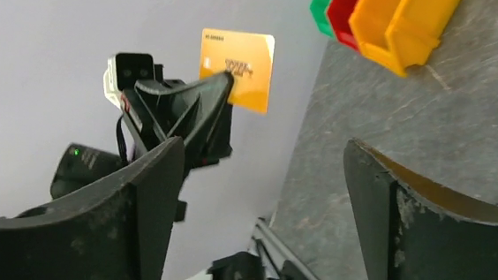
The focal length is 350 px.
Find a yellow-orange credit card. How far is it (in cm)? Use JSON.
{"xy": [245, 54], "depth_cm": 25.5}
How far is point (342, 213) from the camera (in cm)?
52.2
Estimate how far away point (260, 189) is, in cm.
82.0
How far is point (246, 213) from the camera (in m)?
0.811
